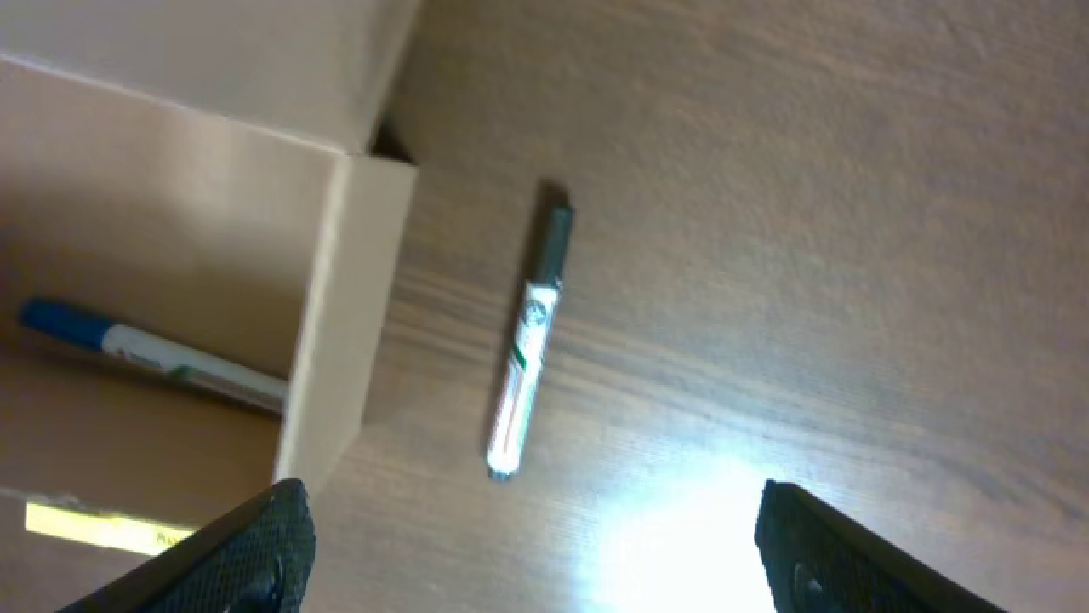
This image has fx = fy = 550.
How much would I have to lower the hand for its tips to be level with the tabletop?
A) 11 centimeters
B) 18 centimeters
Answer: B
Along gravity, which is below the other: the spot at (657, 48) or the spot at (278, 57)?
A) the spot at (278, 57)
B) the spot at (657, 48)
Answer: B
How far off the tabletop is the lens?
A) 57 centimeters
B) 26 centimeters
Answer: B
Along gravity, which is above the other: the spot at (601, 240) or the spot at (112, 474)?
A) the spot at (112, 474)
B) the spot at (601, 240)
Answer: A
